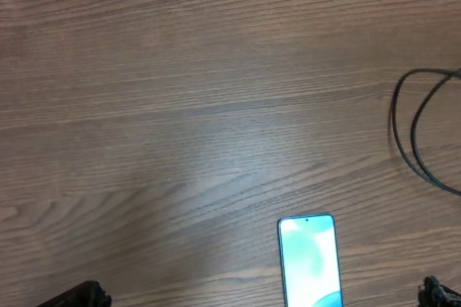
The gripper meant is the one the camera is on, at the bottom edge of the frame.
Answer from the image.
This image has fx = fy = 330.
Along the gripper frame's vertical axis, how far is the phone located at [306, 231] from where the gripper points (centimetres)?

17.2 cm down

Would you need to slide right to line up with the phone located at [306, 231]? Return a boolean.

true

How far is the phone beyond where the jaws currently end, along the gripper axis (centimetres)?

28.2 cm

